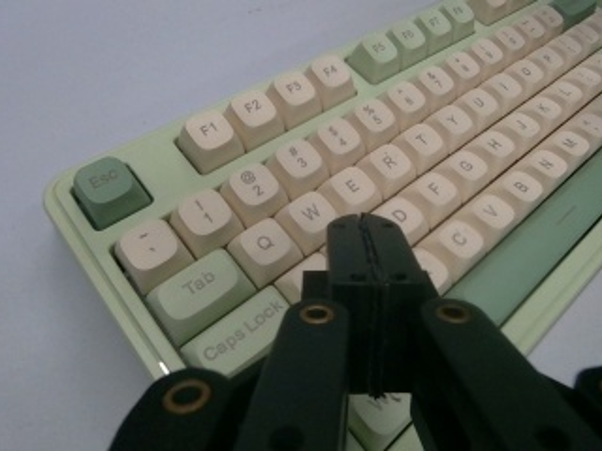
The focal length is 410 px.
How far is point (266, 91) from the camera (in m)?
0.159
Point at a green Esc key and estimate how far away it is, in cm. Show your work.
Location: (111, 196)
Edges: (93, 161), (124, 217)
Size in the image = √((124 - 93)² + (217 - 161)²) = 64 px
Physical size ≈ 2.0 cm
Distance from the camera = focal length × physical size / size in the image = 410 × 2.0 / 64 = 12.8 cm
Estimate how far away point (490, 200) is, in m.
0.148
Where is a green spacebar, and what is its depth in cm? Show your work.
Location: (505, 277)
Edges: (533, 213), (569, 249)
Size in the image = √((569 - 533)² + (249 - 213)²) = 51 px
Physical size ≈ 1.7 cm
Distance from the camera = focal length × physical size / size in the image = 410 × 1.7 / 51 = 13.7 cm
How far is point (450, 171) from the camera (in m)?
0.154
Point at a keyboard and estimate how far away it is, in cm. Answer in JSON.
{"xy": [503, 124], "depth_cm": 17.2}
